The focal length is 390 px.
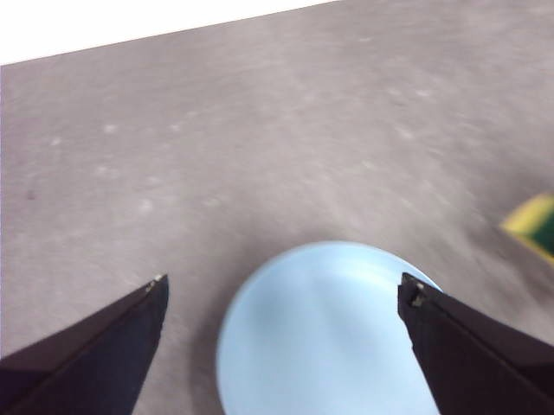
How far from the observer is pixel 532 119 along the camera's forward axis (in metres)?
0.515

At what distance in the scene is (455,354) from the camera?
9.8cm

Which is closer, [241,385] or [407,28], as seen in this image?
[241,385]

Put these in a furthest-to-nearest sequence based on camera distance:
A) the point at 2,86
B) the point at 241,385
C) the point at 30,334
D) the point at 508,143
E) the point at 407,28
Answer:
1. the point at 407,28
2. the point at 2,86
3. the point at 508,143
4. the point at 30,334
5. the point at 241,385

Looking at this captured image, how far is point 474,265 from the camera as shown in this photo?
382mm

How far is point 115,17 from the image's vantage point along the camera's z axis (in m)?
0.583

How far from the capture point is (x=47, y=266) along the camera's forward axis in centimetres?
37.8

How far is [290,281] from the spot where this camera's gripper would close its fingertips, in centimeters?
22.5

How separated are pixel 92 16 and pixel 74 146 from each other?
0.222 m

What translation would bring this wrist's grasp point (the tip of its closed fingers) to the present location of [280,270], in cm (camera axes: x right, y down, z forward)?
(-0.3, 2.9, 21.9)

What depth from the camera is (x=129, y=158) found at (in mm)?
468

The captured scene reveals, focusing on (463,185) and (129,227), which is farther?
(463,185)

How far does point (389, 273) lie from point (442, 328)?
0.858 feet

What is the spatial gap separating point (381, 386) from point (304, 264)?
0.116 meters

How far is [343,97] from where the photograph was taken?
54.2 centimetres

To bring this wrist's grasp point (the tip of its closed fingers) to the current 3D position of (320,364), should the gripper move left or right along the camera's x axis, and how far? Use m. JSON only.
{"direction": "right", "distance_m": 0.030}

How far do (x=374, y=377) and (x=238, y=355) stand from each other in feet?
0.359

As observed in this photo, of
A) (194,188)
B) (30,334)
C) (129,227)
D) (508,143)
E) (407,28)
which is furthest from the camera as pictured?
(407,28)

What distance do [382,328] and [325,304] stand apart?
2.03 inches

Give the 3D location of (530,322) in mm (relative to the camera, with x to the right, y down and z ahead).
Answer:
(217, 100, 347)

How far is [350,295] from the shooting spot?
35.2 centimetres

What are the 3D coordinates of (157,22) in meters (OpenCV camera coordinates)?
(-0.194, -0.287, 0.611)

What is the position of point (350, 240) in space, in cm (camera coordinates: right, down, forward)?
(6.8, 3.3, 39.9)

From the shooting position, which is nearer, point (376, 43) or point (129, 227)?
point (129, 227)

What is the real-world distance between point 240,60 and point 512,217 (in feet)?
1.396

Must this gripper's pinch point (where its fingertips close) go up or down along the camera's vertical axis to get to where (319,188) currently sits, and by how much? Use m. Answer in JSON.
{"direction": "up", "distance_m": 0.050}

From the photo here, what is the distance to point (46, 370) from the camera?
75 mm
